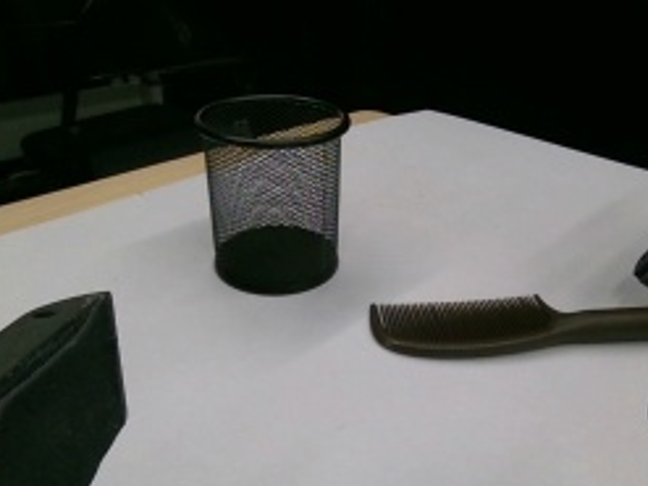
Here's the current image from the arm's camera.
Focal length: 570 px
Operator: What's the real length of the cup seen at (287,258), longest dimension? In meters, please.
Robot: 0.126
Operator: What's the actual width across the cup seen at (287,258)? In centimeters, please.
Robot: 7.5
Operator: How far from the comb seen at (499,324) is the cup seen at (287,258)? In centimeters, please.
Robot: 13.1
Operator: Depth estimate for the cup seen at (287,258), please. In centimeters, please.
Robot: 34.3
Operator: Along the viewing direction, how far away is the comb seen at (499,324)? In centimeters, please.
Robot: 32.7
